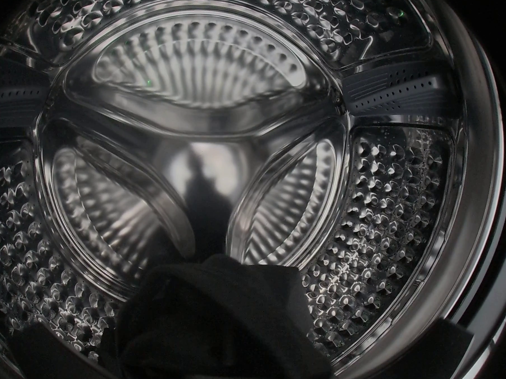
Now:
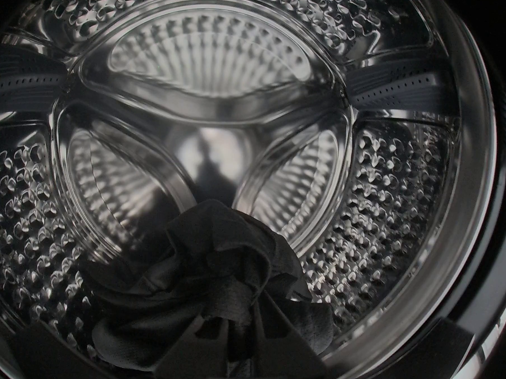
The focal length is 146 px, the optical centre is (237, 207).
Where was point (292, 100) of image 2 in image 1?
[288, 110]
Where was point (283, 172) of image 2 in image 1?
[279, 184]
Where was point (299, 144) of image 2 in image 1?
[297, 155]
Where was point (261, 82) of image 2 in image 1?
[253, 91]
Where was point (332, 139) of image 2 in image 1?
[328, 148]
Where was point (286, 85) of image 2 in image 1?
[281, 94]
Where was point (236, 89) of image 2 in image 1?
[228, 99]
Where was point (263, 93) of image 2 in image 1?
[257, 103]
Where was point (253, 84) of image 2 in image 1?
[245, 93]
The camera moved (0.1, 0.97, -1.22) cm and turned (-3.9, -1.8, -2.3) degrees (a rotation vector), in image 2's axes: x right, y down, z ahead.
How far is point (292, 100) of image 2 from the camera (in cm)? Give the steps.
Match in image 1: (288, 110)
Lens distortion: too large to triangulate
Depth ≈ 17.0 cm
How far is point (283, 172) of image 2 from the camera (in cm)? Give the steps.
Match in image 1: (279, 184)
Lens distortion: small
Without the rotation = (279, 184) rotated by (3.9, 1.8, 2.3) degrees = (286, 175)
Shift in x = 286 - 283 = 3 px, too small to triangulate
Depth ≈ 20.3 cm
